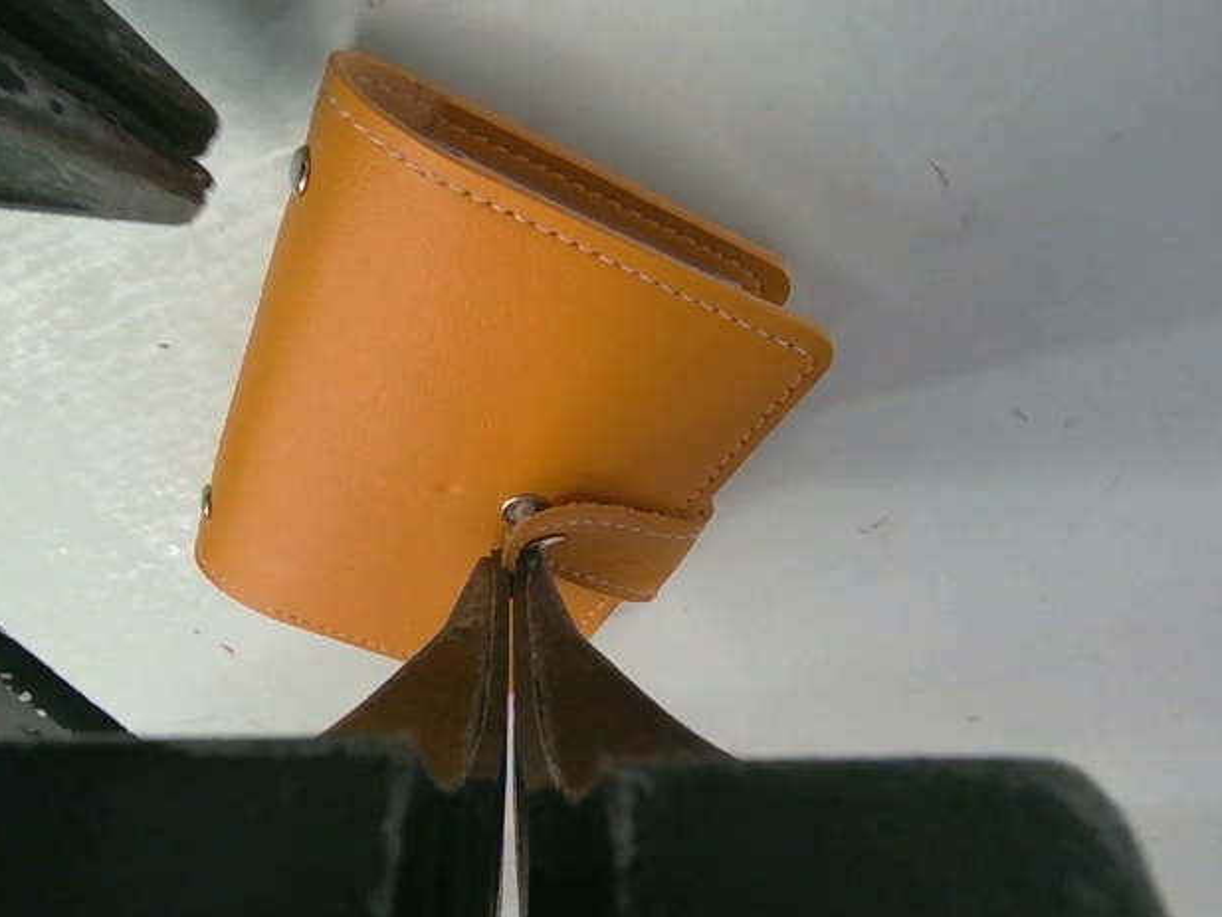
How far away from the viewer does the orange folding wallet seen at (527,337) sit in m? Answer in a sentence. From the look of it, the orange folding wallet seen at (527,337) is 0.120 m from the camera.
With the gripper opened to 0.17 m, will the orange folding wallet seen at (527,337) fit between the fingers? yes
